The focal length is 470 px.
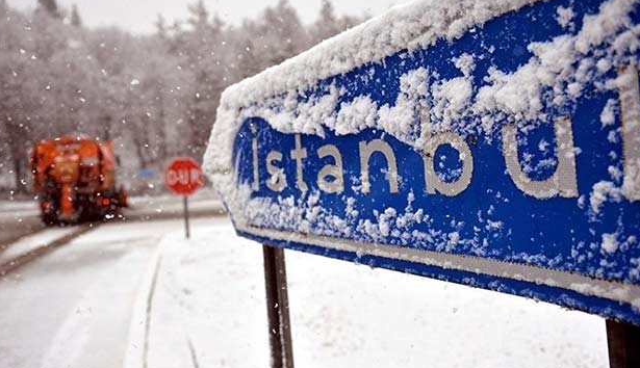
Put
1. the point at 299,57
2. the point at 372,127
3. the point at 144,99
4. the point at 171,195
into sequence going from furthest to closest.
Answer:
1. the point at 144,99
2. the point at 171,195
3. the point at 299,57
4. the point at 372,127

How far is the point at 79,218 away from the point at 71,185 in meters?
1.27

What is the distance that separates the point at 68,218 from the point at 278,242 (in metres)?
19.3

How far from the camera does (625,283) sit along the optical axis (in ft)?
2.24

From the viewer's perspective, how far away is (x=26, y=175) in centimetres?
3986

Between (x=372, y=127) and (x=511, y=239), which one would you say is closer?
(x=511, y=239)

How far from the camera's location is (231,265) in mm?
7030

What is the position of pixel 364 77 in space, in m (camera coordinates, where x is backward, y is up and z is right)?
(-1.22, 0.28, 0.12)

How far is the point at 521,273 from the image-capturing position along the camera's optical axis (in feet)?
2.74

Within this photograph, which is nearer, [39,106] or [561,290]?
[561,290]

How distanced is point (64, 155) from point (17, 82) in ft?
92.1

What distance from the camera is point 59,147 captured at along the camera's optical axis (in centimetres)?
1774

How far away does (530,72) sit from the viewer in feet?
2.55

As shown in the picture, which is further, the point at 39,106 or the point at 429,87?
the point at 39,106

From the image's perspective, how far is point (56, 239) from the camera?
12.2 metres

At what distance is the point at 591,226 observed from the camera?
719mm

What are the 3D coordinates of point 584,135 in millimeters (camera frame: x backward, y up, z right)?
(-710, 74, 404)

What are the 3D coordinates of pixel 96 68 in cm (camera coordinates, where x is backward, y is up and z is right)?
(-5171, 1274, -2457)

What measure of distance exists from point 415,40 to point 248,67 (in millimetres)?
38953

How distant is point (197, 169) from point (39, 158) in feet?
36.1

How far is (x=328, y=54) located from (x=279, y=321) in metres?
1.18

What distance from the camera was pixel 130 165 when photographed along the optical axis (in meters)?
51.3

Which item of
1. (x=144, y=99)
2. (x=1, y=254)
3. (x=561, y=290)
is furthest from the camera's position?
(x=144, y=99)
